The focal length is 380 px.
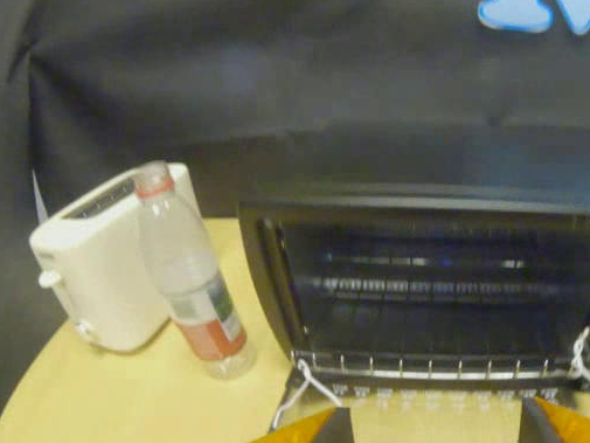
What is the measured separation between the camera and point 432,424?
0.25 meters

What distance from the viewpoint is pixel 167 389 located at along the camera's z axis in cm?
35.1

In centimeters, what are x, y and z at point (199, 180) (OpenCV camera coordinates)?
(-18.2, -8.5, 68.1)

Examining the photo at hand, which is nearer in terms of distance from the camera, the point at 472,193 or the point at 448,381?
the point at 472,193

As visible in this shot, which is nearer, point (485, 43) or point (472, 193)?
point (472, 193)

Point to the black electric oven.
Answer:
(473, 285)

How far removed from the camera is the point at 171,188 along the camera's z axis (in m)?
0.29

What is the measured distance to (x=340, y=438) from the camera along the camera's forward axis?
0.12 m

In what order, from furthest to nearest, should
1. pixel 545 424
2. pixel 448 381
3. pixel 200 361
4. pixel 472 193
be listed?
pixel 200 361
pixel 448 381
pixel 472 193
pixel 545 424

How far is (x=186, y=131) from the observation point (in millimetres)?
640

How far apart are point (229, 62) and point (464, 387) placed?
0.60 meters

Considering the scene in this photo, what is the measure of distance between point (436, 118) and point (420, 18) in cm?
17.9

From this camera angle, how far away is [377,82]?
509mm

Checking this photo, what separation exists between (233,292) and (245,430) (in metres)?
0.23

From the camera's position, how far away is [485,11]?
0.41m

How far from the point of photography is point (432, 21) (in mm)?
445

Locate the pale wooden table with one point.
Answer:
(123, 413)

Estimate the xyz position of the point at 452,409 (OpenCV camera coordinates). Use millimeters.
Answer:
(121, 181, 256)

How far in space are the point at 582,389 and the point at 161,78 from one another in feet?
2.54
